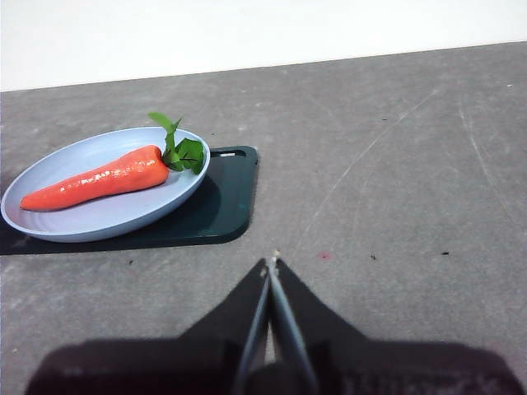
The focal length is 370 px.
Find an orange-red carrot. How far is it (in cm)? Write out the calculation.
Location: (140, 169)
Opposite edges: (22, 208), (162, 161)
Size in the image = √((162 - 22)² + (208 - 161)²) = 148 px
Real size ≈ 13.6 cm
Depth = focal length · real size / size in the image = 370 · 13.6 / 148 = 34.0 cm
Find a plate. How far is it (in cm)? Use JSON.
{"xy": [68, 162], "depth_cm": 41.9}
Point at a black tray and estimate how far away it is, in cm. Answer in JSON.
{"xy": [215, 216], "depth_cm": 33.9}
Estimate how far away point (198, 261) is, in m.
0.30
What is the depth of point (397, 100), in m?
0.52
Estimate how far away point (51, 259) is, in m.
0.32
